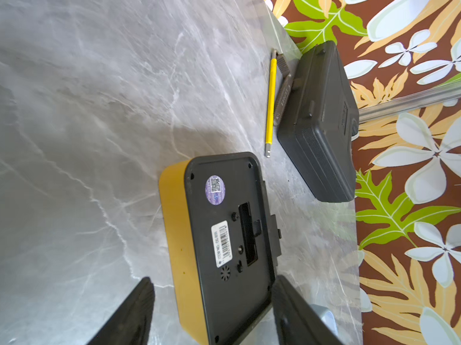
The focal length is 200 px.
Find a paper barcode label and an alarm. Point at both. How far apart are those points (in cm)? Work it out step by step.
Paper barcode label: pixel (222, 243), depth: about 16.8 cm
Alarm: pixel (225, 301), depth: about 16.4 cm
Gap in the image plane: about 4.4 cm
Depth gap = 16.8 - 16.4 = 0.4 cm
Straight-line distance = sqrt(gap in the image plane^2 + depth gap^2) = sqrt(4.4^2 + 0.4^2) = 4.4 cm
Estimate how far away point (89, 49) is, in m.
0.146
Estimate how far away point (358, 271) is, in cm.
56.2
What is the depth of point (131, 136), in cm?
16.1
